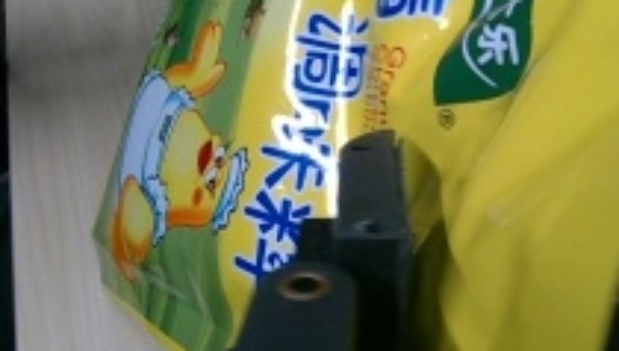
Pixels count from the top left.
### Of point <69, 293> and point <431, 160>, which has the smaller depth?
point <431, 160>

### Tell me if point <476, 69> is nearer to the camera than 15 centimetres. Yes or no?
yes

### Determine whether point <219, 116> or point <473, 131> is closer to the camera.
point <473, 131>

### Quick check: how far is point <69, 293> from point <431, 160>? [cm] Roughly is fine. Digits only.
17

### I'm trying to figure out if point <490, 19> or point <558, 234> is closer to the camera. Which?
point <558, 234>

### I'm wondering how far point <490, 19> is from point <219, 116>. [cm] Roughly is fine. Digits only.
8

